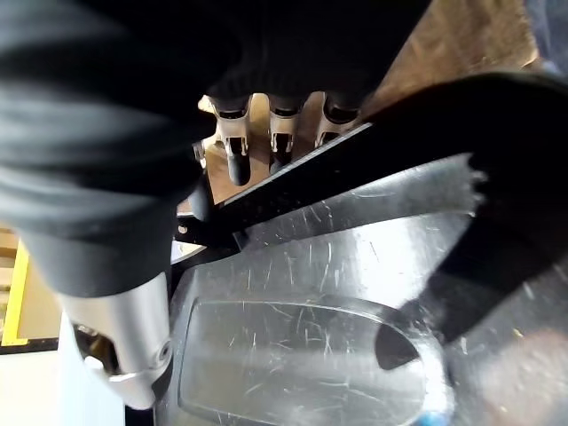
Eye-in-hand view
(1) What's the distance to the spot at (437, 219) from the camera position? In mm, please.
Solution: 97mm.
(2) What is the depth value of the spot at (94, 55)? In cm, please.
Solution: About 4.3cm.
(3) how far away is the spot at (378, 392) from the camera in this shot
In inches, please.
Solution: Depth: 4.0in.
